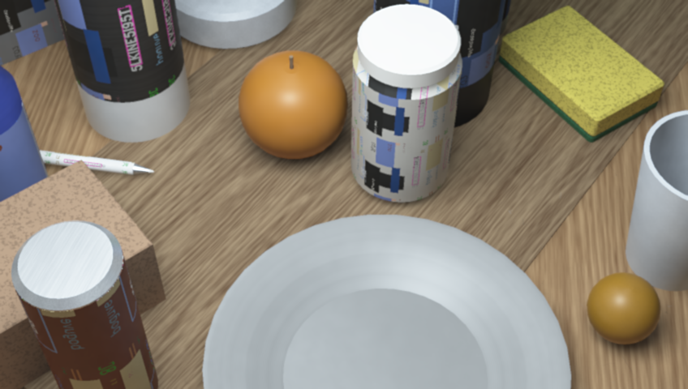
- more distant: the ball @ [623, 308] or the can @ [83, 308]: the ball
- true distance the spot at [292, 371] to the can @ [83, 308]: 159 millimeters
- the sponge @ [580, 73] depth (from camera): 719 millimeters
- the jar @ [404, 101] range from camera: 594 millimeters
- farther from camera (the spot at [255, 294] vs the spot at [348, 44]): the spot at [348, 44]
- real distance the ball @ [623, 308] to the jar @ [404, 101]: 175 millimeters
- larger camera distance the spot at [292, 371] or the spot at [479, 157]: the spot at [479, 157]
